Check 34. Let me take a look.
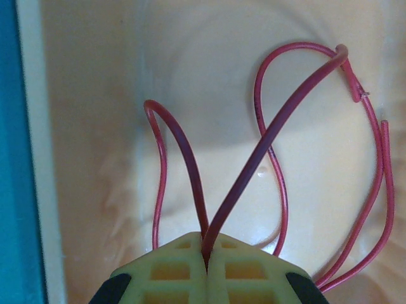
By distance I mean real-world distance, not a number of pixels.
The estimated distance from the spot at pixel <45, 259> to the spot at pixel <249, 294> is 5.6 centimetres.
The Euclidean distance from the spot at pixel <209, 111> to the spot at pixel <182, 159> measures 2.9 centimetres.
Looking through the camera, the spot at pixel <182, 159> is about 13.0 centimetres away.
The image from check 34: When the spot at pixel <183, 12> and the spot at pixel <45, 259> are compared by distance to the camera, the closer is the spot at pixel <45, 259>.
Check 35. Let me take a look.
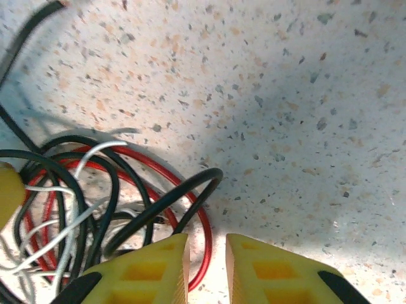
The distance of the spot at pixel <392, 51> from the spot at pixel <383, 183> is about 4.3 centimetres.
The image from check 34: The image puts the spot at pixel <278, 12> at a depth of 12.0 centimetres.
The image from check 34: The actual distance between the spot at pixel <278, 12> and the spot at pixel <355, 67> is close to 5.0 centimetres.
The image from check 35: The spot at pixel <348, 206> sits 9.1 centimetres from the camera.
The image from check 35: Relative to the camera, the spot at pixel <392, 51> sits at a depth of 7.6 centimetres.
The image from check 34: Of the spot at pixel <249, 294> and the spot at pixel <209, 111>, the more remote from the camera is the spot at pixel <209, 111>.
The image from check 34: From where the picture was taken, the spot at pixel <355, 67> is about 12.8 centimetres away.
